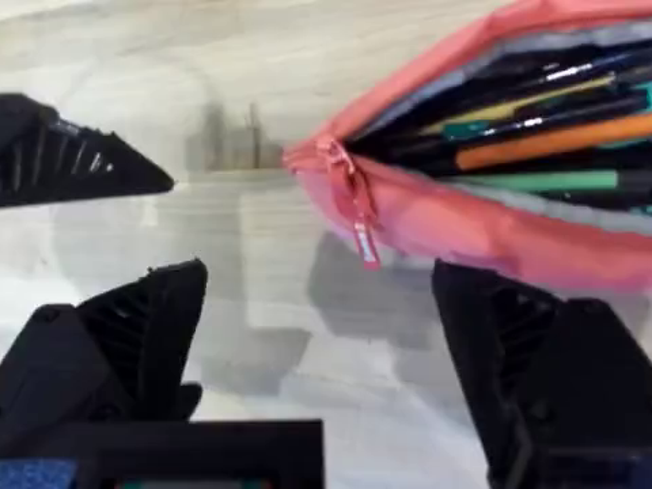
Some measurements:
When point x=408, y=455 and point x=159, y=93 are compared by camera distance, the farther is point x=159, y=93.
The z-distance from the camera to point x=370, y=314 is 32 centimetres.
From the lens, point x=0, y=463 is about 10 centimetres away.
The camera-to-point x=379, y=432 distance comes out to 32 centimetres.
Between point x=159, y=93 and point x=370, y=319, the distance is 23 centimetres.
